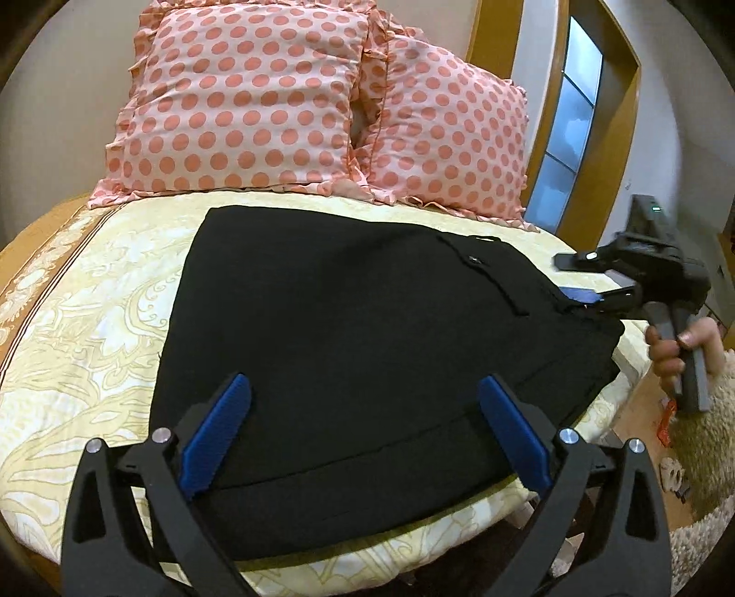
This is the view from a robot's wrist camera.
Estimate the camera's range to the wooden-framed door located at (570, 123). Roughly is fine. Relative to the camera, the wooden-framed door located at (570, 123) sits at a depth of 1066mm.
Which one's nearer, point (267, 203) or the black pants located at (348, 348)? Of point (267, 203) and the black pants located at (348, 348), the shallower in depth is the black pants located at (348, 348).
Tell me if point (441, 254) is beyond 600mm from the camera. Return a boolean. False
Estimate the distance between the camera and point (388, 195). Roughly is fine. The camera depth at point (388, 195) is 457mm.
In this picture, how far from the camera is point (204, 179)? Roughly is fine. The range from the camera to point (204, 179) is 357mm.
Let me know the depth of point (149, 338). Roughly is fine. The camera sees point (149, 338) at a depth of 130mm.
is point (245, 85) behind point (408, 126) depth-wise
Return a boolean. False
